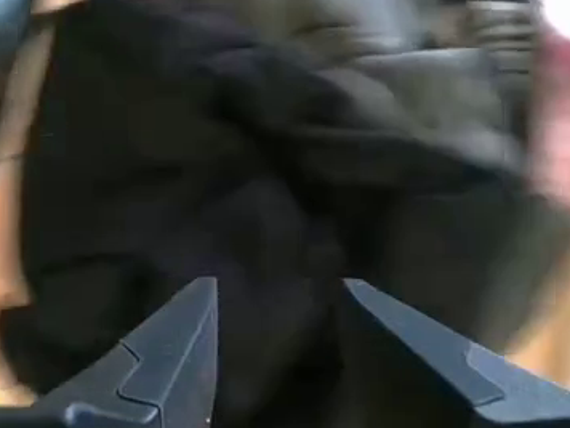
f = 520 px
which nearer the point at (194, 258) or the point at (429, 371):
The point at (429, 371)
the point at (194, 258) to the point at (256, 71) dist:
10.2 centimeters
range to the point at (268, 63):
26.9 centimeters
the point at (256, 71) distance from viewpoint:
26.8 centimeters
